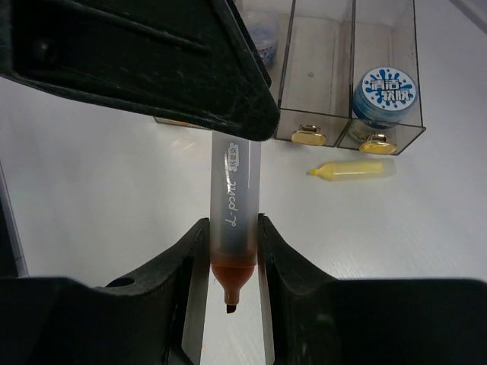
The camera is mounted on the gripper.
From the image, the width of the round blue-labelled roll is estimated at 60 millimetres.
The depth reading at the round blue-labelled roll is 323 millimetres.
